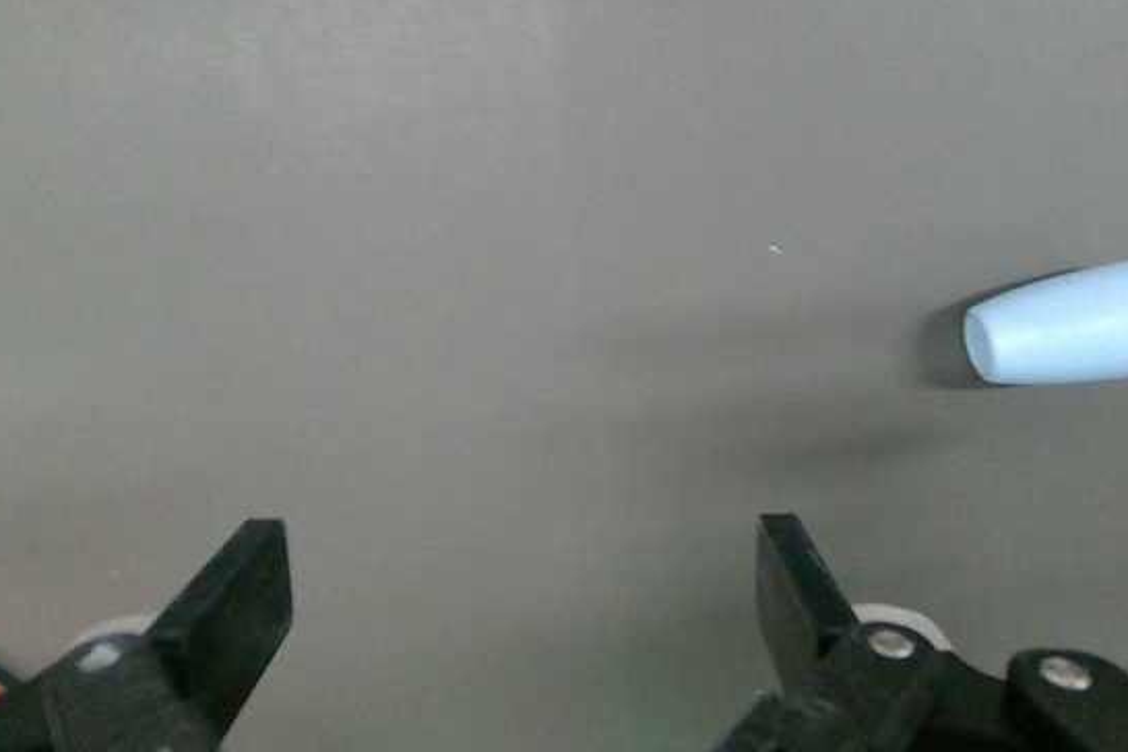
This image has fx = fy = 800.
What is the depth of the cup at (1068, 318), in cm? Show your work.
Actual span ≈ 7.3 cm
Edges: (1063, 275), (1076, 382)
Span in pixels = √((1076 - 1063)² + (382 - 275)²) = 108 px
Depth = focal length · actual span / span in pixels = 800 · 7.3 / 108 = 54.1 cm
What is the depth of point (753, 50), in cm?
54.7
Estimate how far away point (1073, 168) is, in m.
0.56
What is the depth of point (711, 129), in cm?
55.6
